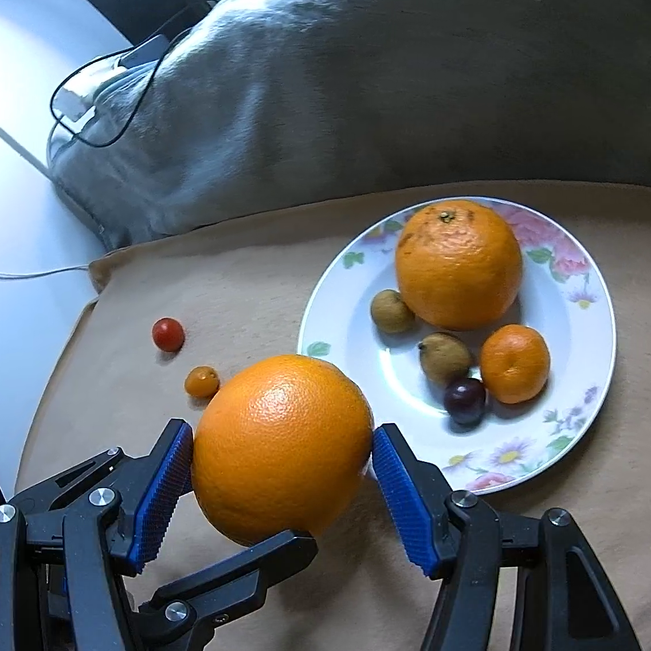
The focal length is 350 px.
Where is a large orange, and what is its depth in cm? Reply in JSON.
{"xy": [283, 437], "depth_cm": 10.2}
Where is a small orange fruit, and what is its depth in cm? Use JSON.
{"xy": [513, 355], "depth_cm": 13.2}
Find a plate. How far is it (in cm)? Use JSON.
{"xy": [564, 300], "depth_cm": 14.0}
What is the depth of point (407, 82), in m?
0.16
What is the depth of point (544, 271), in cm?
15.3
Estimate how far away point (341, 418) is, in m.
0.11
